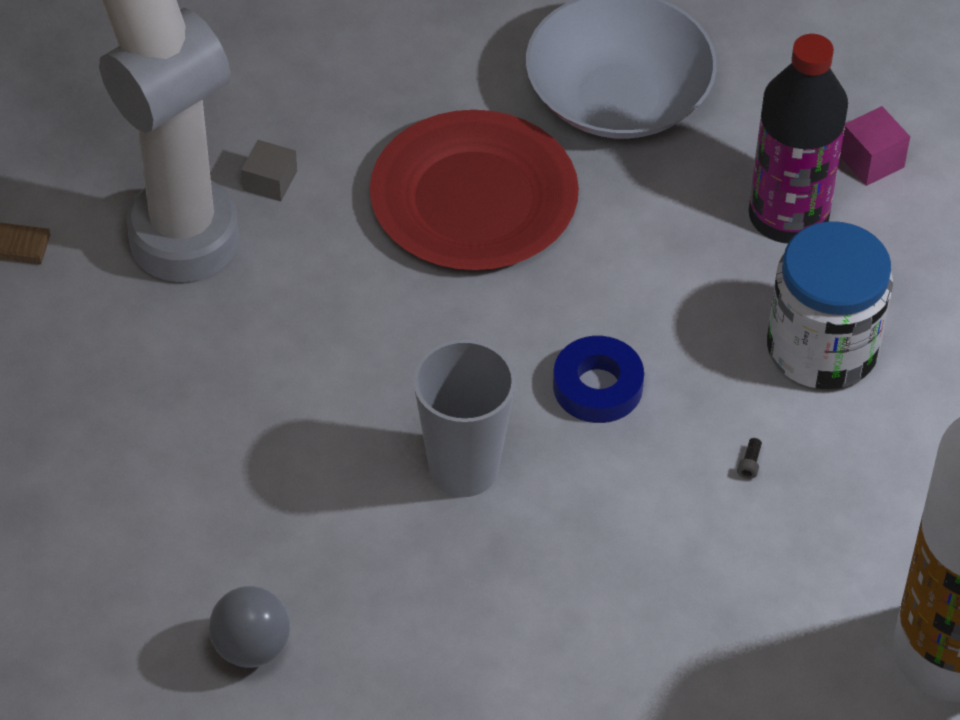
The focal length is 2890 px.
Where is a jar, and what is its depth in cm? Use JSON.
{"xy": [830, 305], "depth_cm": 209.6}
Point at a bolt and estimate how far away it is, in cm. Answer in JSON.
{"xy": [750, 460], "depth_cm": 212.0}
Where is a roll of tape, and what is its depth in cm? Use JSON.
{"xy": [595, 399], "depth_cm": 214.8}
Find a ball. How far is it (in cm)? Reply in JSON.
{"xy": [249, 626], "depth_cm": 198.8}
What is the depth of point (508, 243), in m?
2.248
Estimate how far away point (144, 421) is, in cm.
215.5
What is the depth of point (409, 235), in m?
2.249
